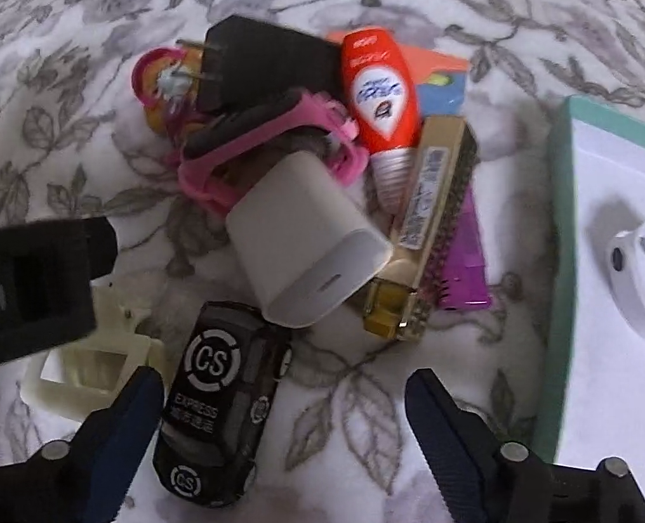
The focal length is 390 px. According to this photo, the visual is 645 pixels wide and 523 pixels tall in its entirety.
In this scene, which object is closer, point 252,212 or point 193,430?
point 193,430

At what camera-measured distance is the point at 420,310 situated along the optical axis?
4.74 inches

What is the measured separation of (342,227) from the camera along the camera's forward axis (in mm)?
104

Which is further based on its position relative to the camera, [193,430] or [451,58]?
[451,58]

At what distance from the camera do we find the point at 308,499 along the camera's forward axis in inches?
4.49

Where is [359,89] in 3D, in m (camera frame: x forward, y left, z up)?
(0.137, -0.015, 0.065)

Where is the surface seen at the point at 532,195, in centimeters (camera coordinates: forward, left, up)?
(15.0, -9.1, 2.8)

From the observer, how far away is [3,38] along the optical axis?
0.837 ft

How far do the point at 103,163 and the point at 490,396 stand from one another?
7.88 inches

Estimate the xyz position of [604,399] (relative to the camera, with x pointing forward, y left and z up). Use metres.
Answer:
(0.115, -0.111, -0.052)

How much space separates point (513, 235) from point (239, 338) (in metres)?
0.11

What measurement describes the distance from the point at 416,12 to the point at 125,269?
0.21 m

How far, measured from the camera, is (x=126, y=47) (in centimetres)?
20.7

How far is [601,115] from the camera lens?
0.13 metres

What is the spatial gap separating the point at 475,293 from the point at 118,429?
11.6 centimetres

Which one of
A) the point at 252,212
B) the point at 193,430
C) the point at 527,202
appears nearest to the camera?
the point at 193,430

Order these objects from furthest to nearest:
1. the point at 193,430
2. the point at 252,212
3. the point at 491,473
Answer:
the point at 252,212 → the point at 193,430 → the point at 491,473

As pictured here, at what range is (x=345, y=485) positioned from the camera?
0.12 metres

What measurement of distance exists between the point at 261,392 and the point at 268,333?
1.9 cm

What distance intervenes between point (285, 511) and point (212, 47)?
168mm

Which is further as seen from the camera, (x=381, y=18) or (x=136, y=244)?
(x=381, y=18)

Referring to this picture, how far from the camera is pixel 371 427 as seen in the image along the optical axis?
12.3cm

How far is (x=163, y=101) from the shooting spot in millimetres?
155
